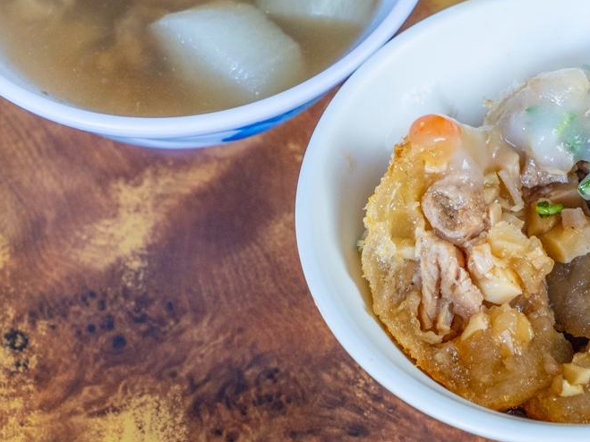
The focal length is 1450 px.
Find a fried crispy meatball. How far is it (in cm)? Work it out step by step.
Location: (460, 290)
Endpoints: (383, 178), (532, 393)
Size in the image = sqrt((532 - 383)^2 + (393 - 178)^2) = 262 px
Actual size: about 5.9 cm
Depth = focal length * actual size / size in the image = 1450 * 5.9 / 262 = 32.7 cm
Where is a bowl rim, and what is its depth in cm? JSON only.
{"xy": [537, 429], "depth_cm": 30.2}
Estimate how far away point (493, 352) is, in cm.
32.3
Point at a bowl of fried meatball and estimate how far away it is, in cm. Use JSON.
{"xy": [578, 216], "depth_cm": 34.1}
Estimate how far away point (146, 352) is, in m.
0.37
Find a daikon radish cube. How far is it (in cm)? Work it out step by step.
Location: (228, 49)
Endpoints: (149, 28), (302, 66)
Size in the image = sqrt((302 - 149)^2 + (66 - 28)^2) = 158 px
Actual size: about 4.3 cm
Depth = focal length * actual size / size in the image = 1450 * 4.3 / 158 = 39.5 cm
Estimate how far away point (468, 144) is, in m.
0.34
